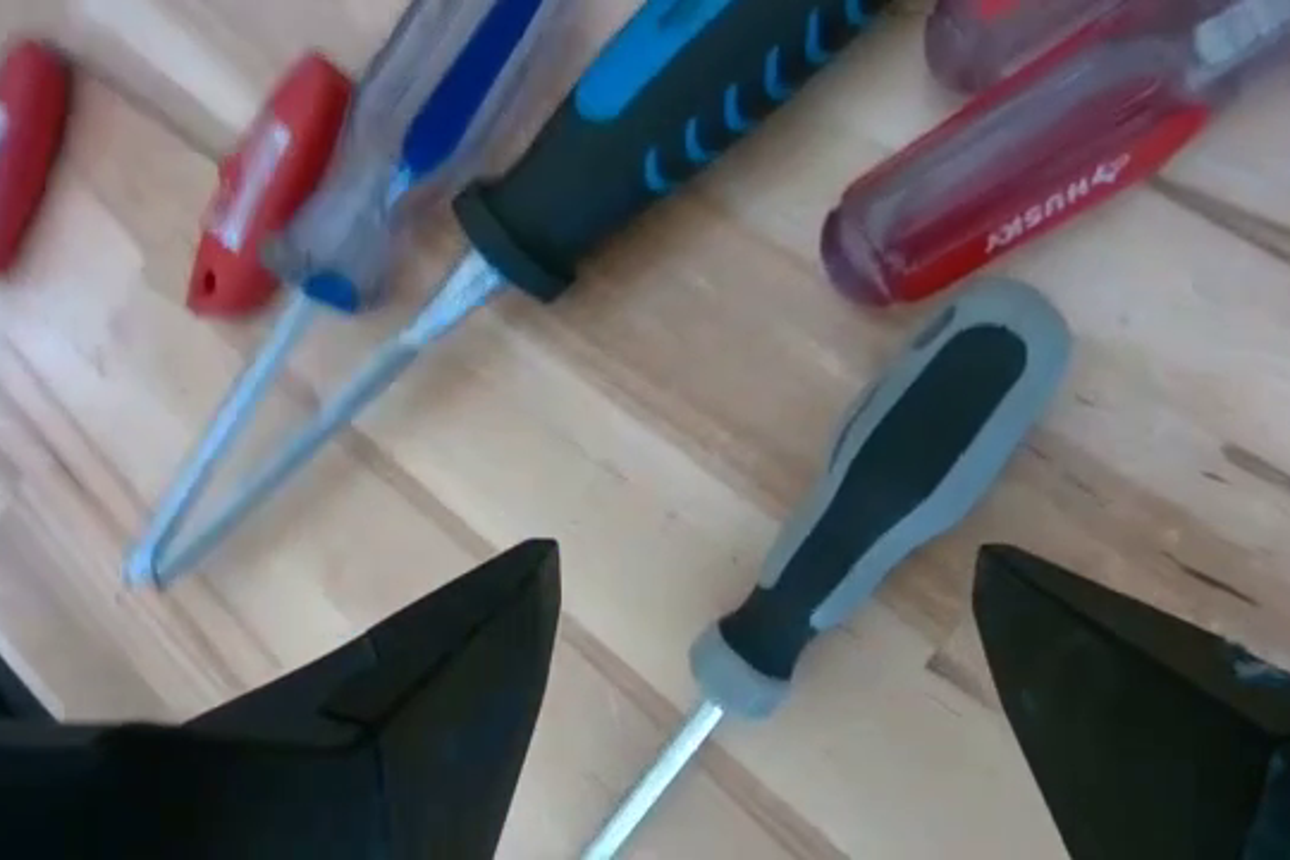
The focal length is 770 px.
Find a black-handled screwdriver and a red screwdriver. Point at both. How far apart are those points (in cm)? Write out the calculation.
Black-handled screwdriver: at (937, 426), depth ≈ 14.1 cm
Red screwdriver: at (1085, 120), depth ≈ 13.5 cm
Offset across the image ≈ 5.9 cm
Depth offset = 14.1 − 13.5 = 0.6 cm
Distance = √(offset across the image² + depth offset²) = √(5.9² + 0.6²) = 5.9 cm
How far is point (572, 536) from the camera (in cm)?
19.0
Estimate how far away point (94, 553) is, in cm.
23.5
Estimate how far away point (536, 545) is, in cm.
10.0
